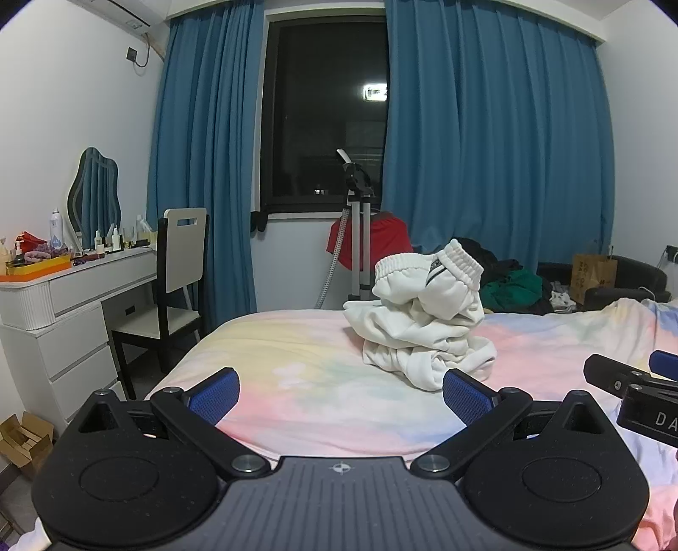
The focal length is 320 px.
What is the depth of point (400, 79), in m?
1.510
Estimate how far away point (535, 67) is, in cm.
135.1
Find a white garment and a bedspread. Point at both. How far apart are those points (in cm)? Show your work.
White garment: at (415, 332), depth ≈ 51.6 cm
Bedspread: at (309, 395), depth ≈ 46.4 cm
Offset across the image ≈ 19.3 cm
Depth offset = 51.6 - 46.4 = 5.2 cm
Straight-line distance = sqrt(offset across the image^2 + depth offset^2) = sqrt(19.3^2 + 5.2^2) = 20.0 cm
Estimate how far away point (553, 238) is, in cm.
164.3
